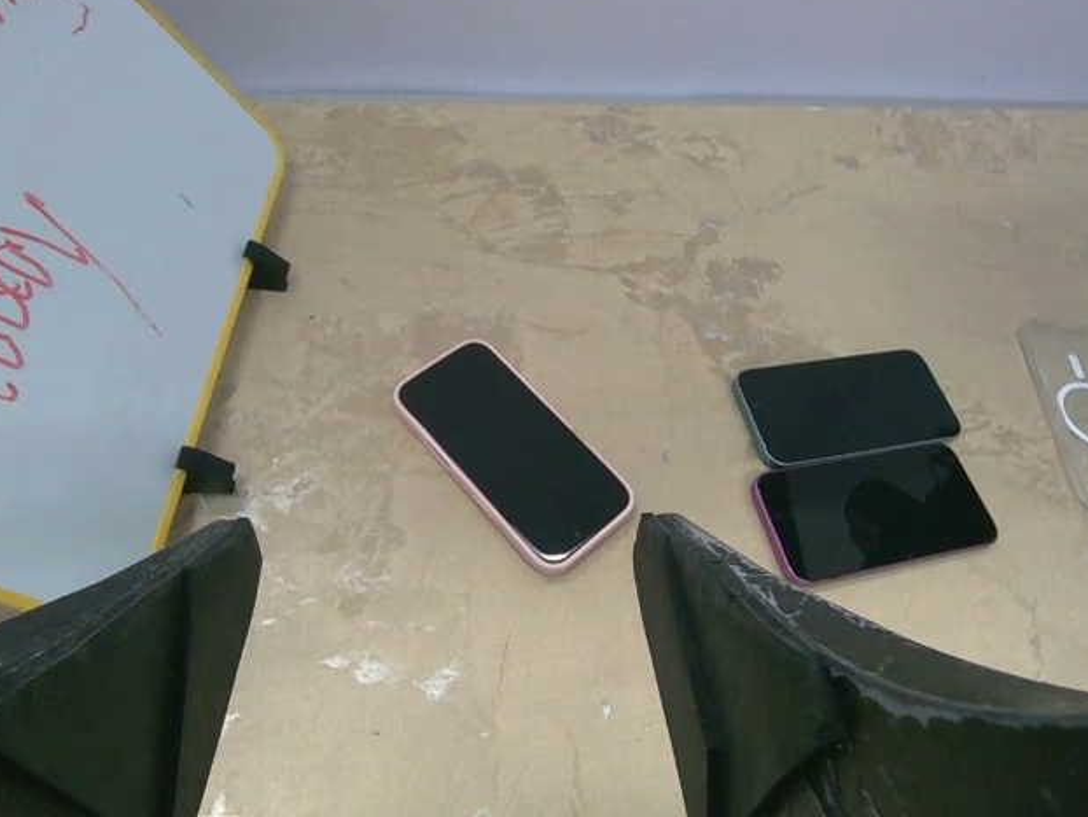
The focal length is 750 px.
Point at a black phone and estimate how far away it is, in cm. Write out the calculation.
Pixel: (882, 509)
Endpoints: (864, 454), (886, 564)
Apparent size = sqrt((886 - 864)**2 + (564 - 454)**2) = 112 px
Real size ~ 7.0 cm
Distance from the camera = focal length * real size / apparent size = 750 * 7.0 / 112 = 46.9 cm
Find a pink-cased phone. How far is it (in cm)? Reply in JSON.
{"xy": [546, 564], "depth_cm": 41.3}
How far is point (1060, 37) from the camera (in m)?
0.665
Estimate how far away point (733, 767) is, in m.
0.097
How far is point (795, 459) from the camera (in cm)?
46.6
